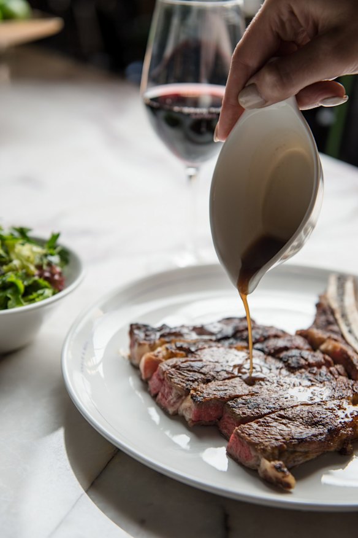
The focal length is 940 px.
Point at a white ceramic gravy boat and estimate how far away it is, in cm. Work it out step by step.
Location: (265, 186)
Opposite edges: (235, 285), (289, 99)
Apparent size = sqrt((289 - 235)**2 + (285 - 99)**2) = 194 px
Actual size ~ 12.4 cm
Distance = focal length * actual size / apparent size = 940 * 12.4 / 194 = 60.1 cm
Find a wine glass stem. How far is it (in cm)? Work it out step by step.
Location: (193, 212)
Opposite edges: (192, 166), (194, 262)
Apparent size = sqrt((194 - 192)**2 + (262 - 166)**2) = 96 px
Actual size ~ 8.2 cm
Distance = focal length * actual size / apparent size = 940 * 8.2 / 96 = 80.3 cm
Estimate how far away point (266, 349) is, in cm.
62.6
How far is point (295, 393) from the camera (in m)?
0.577
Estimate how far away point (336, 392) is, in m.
0.582
